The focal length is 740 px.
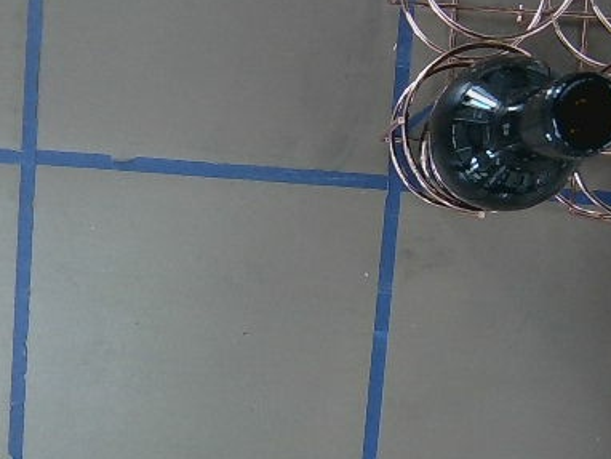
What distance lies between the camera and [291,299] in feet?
1.66

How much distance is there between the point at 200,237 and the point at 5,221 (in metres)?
0.13

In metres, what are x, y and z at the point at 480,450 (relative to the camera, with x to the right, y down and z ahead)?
(0.123, 0.155, 0.510)

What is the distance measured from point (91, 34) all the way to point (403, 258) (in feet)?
0.84

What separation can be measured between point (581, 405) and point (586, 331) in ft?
0.17

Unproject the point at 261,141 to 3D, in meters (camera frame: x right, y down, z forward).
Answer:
(-0.029, -0.059, 0.499)

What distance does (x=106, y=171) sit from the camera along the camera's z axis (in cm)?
50.2

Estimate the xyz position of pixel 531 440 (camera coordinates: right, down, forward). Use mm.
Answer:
(159, 148, 509)

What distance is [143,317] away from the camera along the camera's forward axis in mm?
508

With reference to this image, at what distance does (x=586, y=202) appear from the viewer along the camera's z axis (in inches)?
19.68

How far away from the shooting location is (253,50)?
19.50 inches

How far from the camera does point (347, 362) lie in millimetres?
508

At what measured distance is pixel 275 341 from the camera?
1.666ft

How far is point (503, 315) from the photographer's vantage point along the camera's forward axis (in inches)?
19.84

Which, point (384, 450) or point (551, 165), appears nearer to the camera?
point (551, 165)

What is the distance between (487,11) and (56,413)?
1.311ft

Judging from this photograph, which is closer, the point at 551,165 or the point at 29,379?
the point at 551,165

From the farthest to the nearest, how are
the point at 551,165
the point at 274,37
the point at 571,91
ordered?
1. the point at 274,37
2. the point at 551,165
3. the point at 571,91

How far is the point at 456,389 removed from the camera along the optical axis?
1.666 ft

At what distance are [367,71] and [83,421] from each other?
1.013 ft

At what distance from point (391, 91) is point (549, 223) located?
14.0cm

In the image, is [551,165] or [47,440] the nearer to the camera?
[551,165]

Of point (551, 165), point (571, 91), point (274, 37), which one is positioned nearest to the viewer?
point (571, 91)
